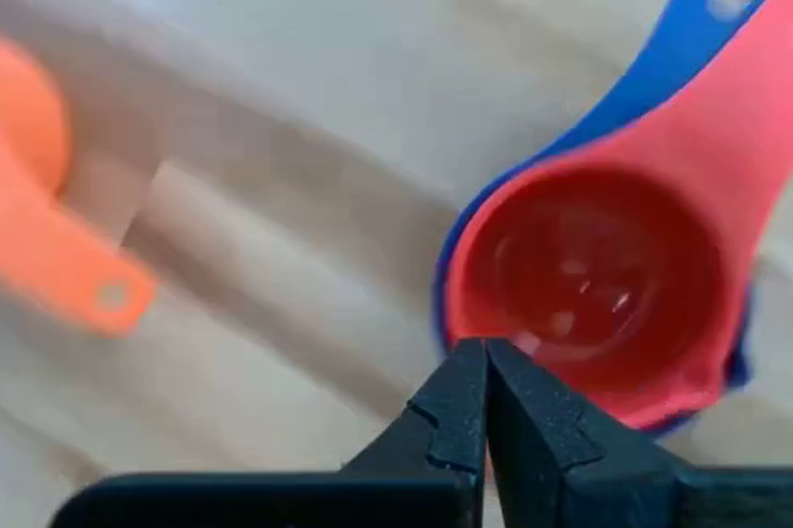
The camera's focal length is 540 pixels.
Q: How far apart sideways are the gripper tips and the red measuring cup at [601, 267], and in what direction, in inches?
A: 1.6 in right to line up with the red measuring cup at [601, 267].
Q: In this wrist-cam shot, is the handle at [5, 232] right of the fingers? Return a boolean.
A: False
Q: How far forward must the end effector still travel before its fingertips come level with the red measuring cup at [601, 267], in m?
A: It's 0.064 m.
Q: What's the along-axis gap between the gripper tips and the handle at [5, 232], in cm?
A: Approximately 7.1 cm.
